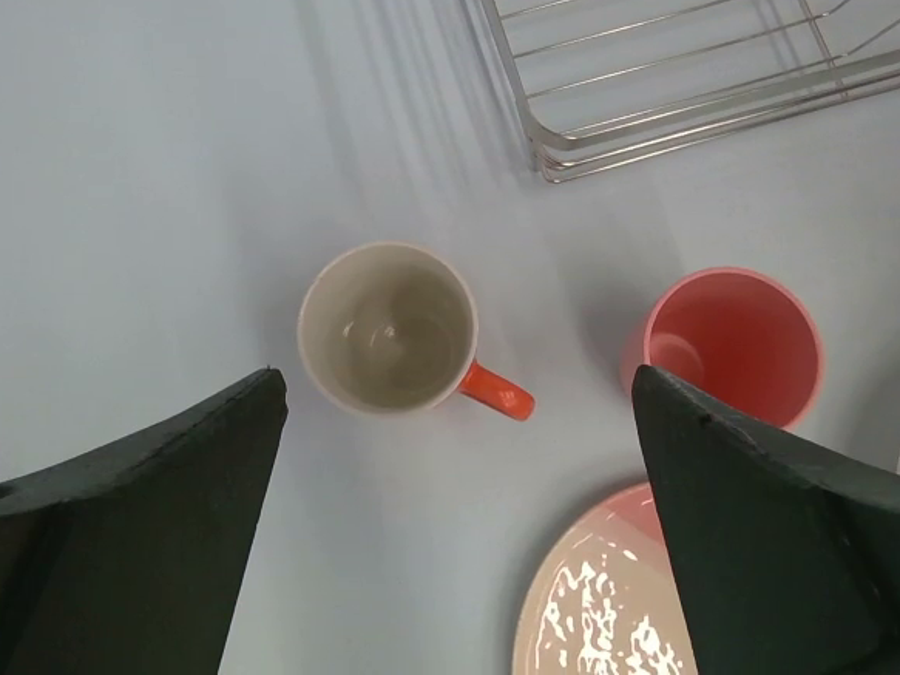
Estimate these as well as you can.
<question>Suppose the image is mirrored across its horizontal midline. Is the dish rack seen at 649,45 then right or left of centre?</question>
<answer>right</answer>
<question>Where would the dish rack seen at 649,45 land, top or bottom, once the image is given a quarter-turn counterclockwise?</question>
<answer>top</answer>
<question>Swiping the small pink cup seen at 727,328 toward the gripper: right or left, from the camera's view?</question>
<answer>left</answer>
